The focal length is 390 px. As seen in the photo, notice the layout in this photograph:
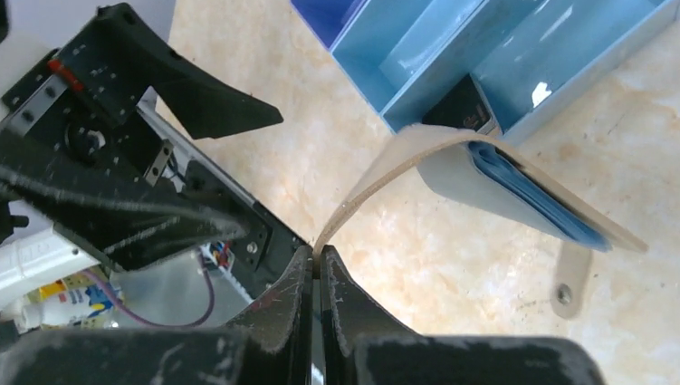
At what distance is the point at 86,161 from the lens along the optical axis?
0.221 meters

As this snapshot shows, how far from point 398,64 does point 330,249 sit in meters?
0.274

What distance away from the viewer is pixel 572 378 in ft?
0.104

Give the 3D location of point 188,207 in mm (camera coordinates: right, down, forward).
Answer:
(-78, 8, 198)

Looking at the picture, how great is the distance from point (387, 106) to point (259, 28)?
271 millimetres

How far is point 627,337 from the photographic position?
27.2cm

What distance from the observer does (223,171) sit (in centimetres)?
55.1

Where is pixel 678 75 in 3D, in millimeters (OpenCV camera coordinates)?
(210, -72, 247)

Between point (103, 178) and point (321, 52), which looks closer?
point (103, 178)

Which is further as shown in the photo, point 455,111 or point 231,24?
point 231,24

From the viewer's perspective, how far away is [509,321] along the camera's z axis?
320mm

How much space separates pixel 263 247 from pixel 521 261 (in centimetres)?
30.0

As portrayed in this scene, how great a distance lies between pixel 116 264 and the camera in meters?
0.210

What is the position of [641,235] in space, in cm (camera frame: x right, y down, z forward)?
(20.0, 2.9, 26.3)

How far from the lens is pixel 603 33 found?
0.266 m

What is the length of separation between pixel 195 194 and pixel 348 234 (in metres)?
0.251

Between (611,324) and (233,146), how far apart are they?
450 millimetres

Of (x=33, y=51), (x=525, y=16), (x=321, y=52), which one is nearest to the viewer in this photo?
(x=33, y=51)

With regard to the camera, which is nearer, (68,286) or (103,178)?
(103,178)

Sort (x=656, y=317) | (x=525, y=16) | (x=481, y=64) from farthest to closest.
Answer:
(x=481, y=64) → (x=525, y=16) → (x=656, y=317)

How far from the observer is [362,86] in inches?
12.33

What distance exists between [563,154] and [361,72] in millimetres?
169

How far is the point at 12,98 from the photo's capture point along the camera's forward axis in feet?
0.632
